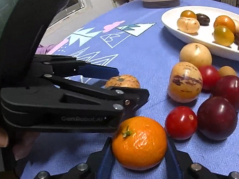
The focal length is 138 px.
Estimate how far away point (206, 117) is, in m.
0.103
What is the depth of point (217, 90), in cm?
12.0
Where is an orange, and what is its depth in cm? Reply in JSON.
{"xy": [139, 143], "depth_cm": 9.5}
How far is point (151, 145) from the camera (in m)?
0.096
